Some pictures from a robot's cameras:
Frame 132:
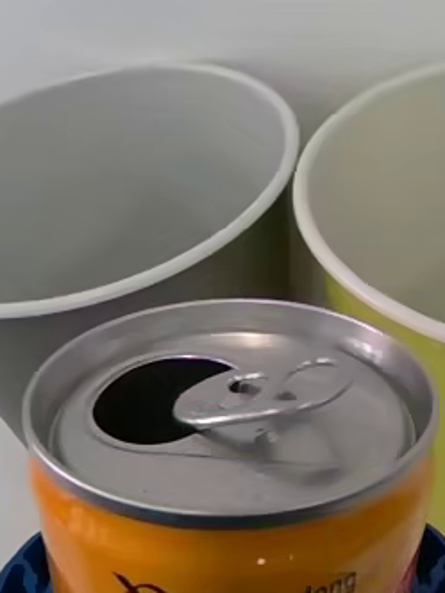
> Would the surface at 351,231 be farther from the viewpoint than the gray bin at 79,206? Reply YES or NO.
NO
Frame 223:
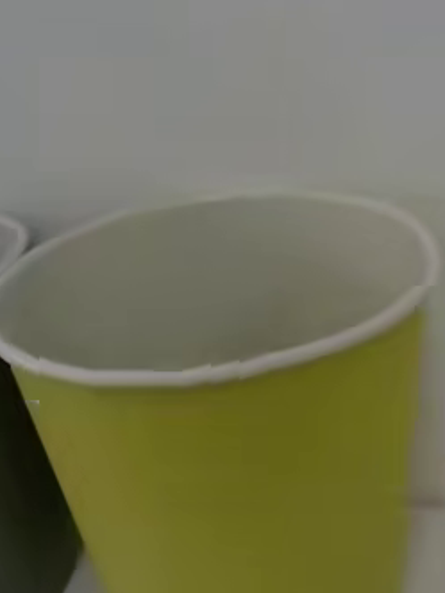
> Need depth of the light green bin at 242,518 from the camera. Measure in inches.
10.9 in
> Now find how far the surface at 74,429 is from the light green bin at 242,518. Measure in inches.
2.9 in
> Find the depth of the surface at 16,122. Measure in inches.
16.8 in
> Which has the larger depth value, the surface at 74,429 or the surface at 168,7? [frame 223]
The surface at 168,7
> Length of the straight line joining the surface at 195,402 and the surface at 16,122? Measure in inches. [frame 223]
10.3 in
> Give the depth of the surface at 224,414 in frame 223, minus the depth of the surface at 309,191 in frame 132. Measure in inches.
-1.6 in
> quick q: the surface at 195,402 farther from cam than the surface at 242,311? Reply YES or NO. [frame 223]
NO
